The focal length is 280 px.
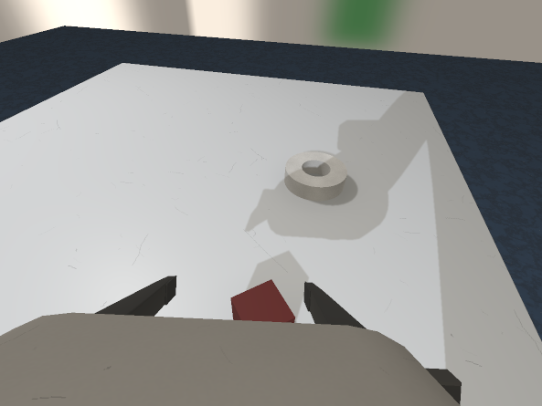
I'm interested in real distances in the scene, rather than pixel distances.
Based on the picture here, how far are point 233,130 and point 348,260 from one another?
262 mm

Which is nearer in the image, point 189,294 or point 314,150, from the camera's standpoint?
point 189,294

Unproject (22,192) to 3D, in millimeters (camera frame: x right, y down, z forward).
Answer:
(-268, -11, 299)

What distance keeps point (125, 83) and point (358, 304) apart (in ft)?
1.870

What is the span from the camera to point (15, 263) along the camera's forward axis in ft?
0.766

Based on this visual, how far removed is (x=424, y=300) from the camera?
223 millimetres

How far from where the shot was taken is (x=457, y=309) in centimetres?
21.9

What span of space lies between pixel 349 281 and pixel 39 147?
41.6 centimetres

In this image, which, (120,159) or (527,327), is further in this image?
(120,159)

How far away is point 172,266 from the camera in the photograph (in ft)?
0.778

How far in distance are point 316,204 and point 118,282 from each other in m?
0.197

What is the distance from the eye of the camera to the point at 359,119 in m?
0.458

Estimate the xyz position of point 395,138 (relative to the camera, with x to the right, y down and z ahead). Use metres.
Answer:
(0.179, -0.093, 0.414)

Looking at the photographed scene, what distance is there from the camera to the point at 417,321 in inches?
8.28

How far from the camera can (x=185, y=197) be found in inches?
11.93

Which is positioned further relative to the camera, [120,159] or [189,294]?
[120,159]

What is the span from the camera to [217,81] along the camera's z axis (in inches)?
22.28
